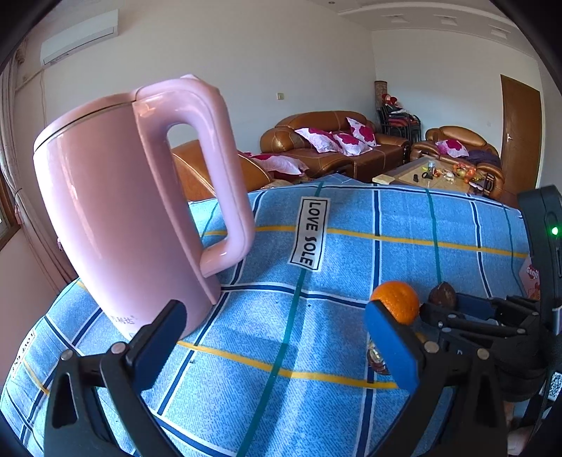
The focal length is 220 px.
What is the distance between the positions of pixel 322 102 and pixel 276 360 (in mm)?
3255

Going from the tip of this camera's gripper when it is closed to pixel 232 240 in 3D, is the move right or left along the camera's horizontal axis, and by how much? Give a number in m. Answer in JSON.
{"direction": "left", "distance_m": 0.035}

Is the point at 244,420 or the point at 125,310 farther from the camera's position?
the point at 125,310

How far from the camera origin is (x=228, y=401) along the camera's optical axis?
12.2 cm

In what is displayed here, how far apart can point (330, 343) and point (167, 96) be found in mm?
219

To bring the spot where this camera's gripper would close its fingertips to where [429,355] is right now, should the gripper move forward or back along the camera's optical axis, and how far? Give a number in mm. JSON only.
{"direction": "back", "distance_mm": 73}

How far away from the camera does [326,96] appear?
100.87 inches

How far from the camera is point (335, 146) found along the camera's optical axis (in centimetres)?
197.2

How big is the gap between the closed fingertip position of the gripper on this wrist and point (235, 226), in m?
0.068

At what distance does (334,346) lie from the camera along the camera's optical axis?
0.154 meters

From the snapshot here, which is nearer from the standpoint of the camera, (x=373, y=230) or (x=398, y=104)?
(x=373, y=230)

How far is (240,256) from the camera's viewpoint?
18.5 centimetres

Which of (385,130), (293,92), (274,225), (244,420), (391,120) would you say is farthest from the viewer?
(385,130)

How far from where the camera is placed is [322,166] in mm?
1724

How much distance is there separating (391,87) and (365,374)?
472.0 centimetres

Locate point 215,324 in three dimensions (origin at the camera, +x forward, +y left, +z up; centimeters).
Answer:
(19.4, 5.8, -8.2)

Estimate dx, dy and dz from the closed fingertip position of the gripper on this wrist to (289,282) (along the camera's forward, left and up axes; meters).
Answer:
(0.082, -0.015, -0.008)

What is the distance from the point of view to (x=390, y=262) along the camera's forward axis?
0.687 ft

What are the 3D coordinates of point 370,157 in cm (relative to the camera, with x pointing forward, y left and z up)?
(205.0, -103.5, 89.8)

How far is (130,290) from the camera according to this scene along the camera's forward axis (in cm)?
14.1

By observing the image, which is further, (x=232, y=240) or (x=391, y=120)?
(x=391, y=120)

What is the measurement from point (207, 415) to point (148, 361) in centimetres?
9.3

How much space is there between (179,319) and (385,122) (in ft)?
13.649

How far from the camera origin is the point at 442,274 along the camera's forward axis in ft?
0.614

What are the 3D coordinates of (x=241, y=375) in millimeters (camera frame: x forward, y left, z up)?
(142, 26, -105)

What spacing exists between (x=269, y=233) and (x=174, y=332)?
0.187 metres

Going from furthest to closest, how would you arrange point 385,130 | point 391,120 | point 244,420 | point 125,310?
point 385,130
point 391,120
point 125,310
point 244,420
